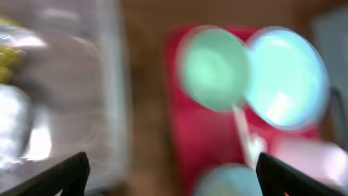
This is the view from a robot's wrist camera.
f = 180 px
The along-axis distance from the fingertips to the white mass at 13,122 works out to 3.2 inches.
